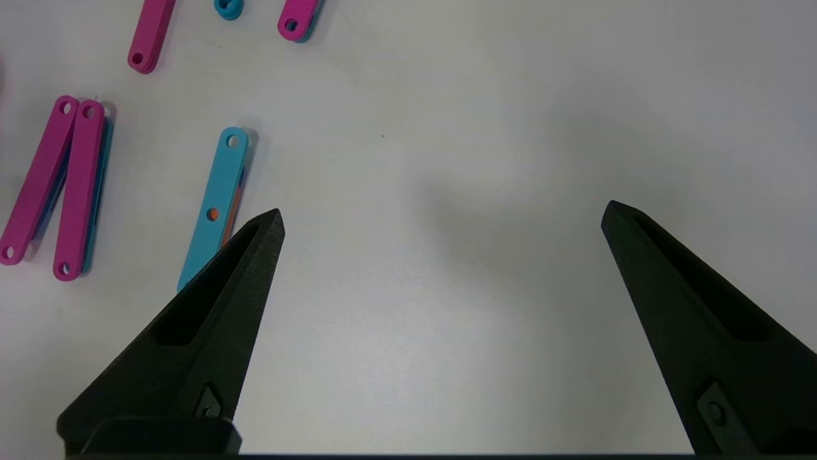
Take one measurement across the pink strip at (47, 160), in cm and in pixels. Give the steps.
Actual size ~ 12.8 cm
Edges: (6, 264), (73, 98)
Apparent size = sqrt((73 - 6)**2 + (264 - 98)**2) = 179 px
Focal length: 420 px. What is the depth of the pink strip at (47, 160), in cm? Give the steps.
Distance from the camera = focal length * actual size / apparent size = 420 * 12.8 / 179 = 30.0 cm
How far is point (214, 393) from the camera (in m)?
0.080
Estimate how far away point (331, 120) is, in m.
0.277
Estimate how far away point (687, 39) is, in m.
0.247
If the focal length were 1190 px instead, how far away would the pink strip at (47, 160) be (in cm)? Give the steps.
Distance from the camera = focal length * actual size / apparent size = 1190 * 12.8 / 179 = 85.1 cm
